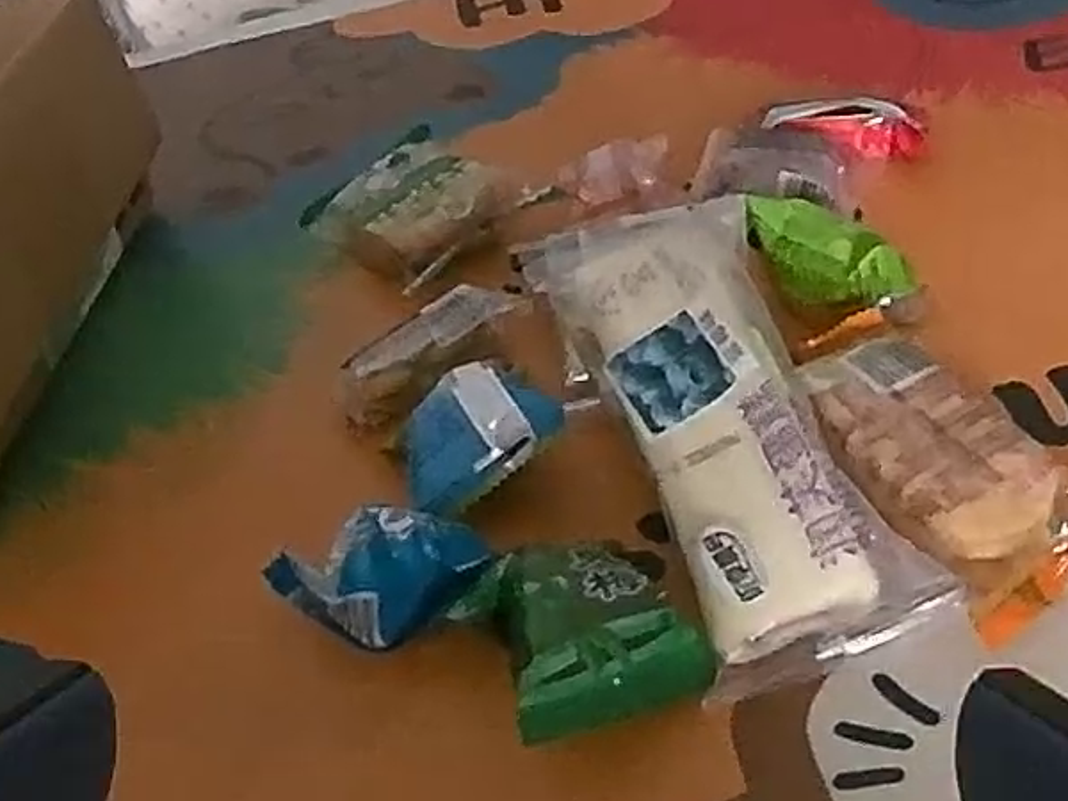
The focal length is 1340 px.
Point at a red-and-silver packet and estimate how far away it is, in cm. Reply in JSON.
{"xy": [837, 121], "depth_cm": 45.2}
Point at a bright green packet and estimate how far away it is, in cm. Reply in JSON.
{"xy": [819, 246], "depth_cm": 37.8}
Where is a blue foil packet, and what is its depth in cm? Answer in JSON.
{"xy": [387, 575], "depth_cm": 31.0}
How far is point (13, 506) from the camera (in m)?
0.397
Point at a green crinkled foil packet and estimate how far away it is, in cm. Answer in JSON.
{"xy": [600, 638], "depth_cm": 28.2}
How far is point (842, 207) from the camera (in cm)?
42.0
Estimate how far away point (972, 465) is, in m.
0.305
